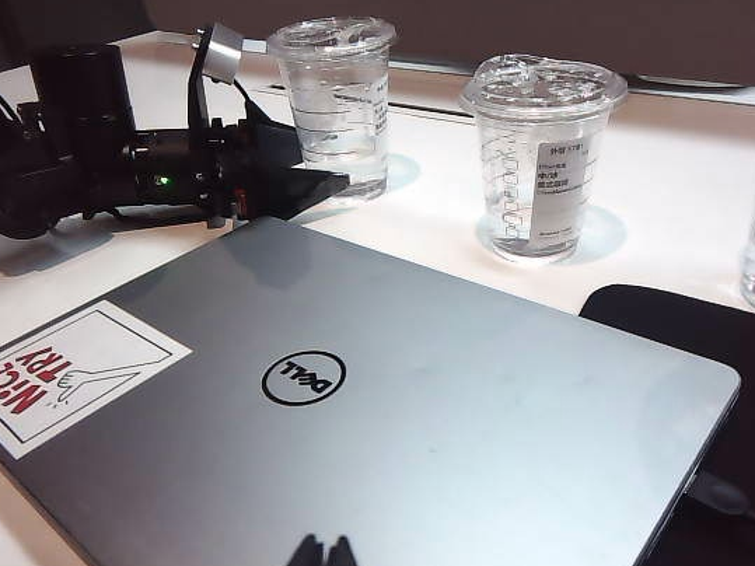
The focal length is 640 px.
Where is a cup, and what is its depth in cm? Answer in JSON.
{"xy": [332, 59], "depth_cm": 43.6}
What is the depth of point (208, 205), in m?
0.485
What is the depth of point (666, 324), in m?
0.338
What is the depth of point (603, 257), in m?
0.413
